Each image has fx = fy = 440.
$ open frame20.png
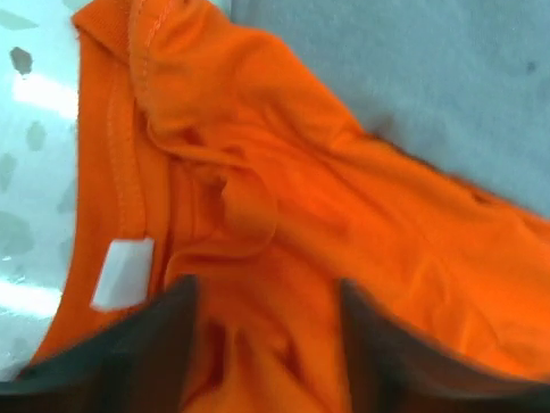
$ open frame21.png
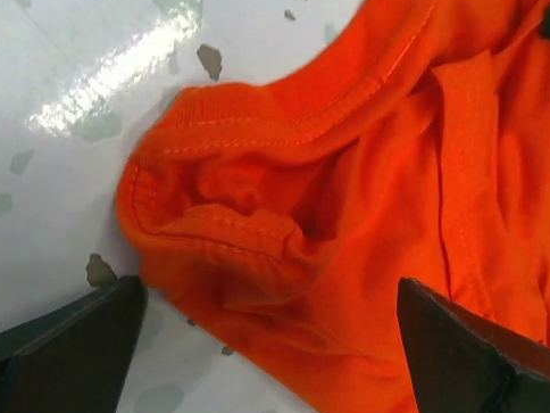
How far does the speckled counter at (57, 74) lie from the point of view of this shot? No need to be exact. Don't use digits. Fourteen centimetres.
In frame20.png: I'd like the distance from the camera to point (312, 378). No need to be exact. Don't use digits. Nineteen centimetres.
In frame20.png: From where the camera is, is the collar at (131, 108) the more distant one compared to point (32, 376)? Yes.
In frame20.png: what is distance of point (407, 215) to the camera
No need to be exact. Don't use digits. Twenty-one centimetres.
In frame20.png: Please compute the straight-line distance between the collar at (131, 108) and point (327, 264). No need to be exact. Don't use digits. Ten centimetres.
